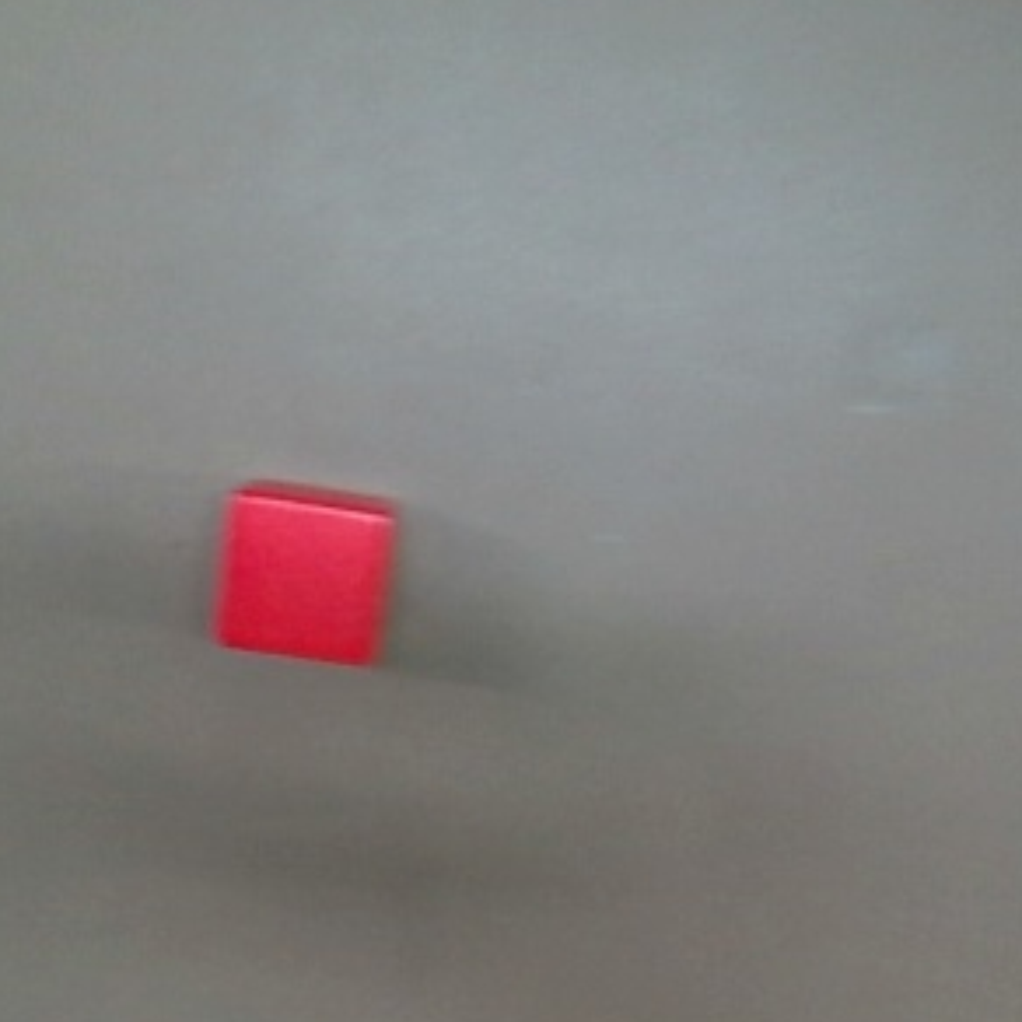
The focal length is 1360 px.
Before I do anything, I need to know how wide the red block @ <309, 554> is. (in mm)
52
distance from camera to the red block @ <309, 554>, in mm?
423
